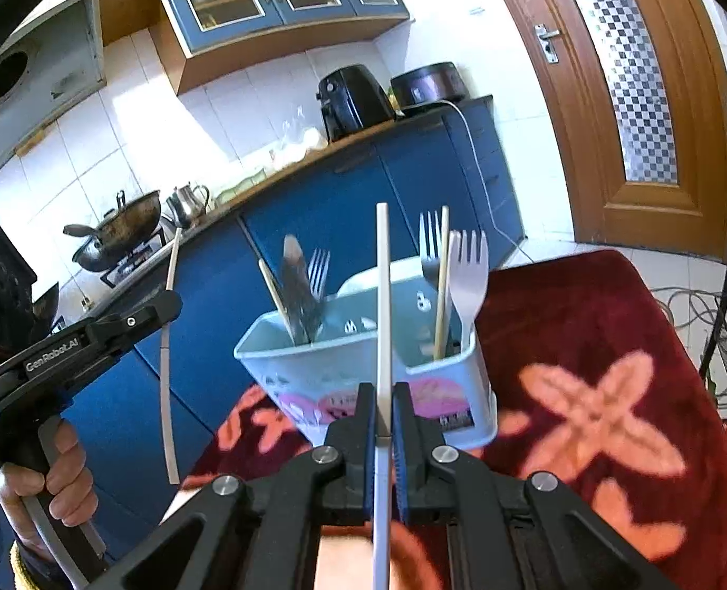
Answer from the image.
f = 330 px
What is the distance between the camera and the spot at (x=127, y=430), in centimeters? 58.1 cm
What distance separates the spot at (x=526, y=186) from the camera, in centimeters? 139.2 cm
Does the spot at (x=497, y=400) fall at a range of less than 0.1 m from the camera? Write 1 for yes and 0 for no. 0
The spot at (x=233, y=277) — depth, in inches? 28.6 in
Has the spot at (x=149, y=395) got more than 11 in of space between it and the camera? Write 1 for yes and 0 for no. 1
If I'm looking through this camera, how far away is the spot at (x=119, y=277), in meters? 0.739 m
